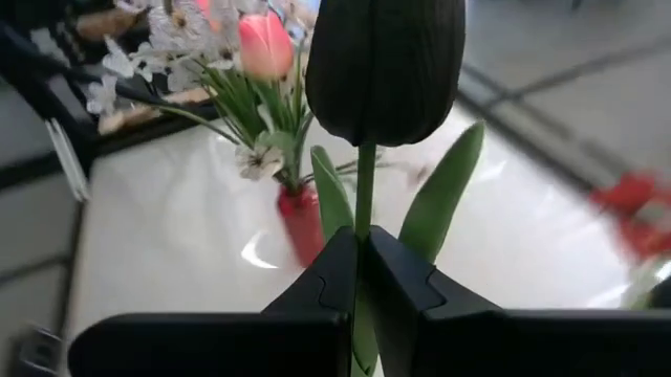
nearer the camera, the spot at pixel (x=246, y=153) or the spot at pixel (x=451, y=301)	The spot at pixel (x=451, y=301)
nearest pick (the spot at pixel (x=284, y=45), the spot at pixel (x=402, y=348))	The spot at pixel (x=402, y=348)
farther target (the spot at pixel (x=71, y=256), the spot at pixel (x=128, y=308))	The spot at pixel (x=71, y=256)
the spot at pixel (x=617, y=44) depth (from camera)	2174 millimetres
Euclidean distance the spot at pixel (x=617, y=44) to the spot at pixel (x=71, y=256)	2954 millimetres
